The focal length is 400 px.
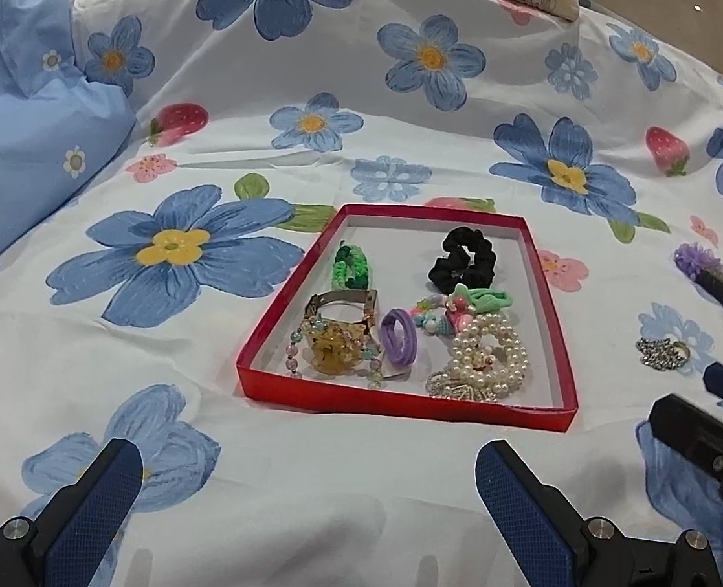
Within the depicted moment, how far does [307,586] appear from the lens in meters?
0.120

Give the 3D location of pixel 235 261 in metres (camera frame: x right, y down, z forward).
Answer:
(-0.121, -0.032, 0.372)

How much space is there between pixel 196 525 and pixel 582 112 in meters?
0.793

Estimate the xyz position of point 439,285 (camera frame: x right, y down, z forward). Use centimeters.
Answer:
(6.9, -0.7, 35.0)

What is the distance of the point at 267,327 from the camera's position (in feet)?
0.923

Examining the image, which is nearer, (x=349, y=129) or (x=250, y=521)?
(x=250, y=521)

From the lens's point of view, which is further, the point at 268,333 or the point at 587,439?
the point at 268,333

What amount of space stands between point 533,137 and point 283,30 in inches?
17.63

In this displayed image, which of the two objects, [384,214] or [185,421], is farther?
[384,214]

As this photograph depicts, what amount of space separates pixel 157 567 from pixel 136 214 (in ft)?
1.471

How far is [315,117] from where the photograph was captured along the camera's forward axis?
1.953ft

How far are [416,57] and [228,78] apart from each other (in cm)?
30.9

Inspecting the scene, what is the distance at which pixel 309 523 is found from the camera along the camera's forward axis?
131mm

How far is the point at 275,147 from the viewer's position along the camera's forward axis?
1.868 ft

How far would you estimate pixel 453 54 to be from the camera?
567 millimetres

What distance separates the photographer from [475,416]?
206 mm

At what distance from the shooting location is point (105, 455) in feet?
0.263

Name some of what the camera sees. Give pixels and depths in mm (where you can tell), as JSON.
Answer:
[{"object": "black scrunchie", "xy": [462, 258], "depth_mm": 375}, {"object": "purple flower hair clip", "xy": [709, 276]}, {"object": "green braided band", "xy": [351, 265]}, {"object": "red tray", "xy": [257, 367]}, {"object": "purple ring", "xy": [399, 340]}, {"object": "pearl bracelet", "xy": [490, 356]}]
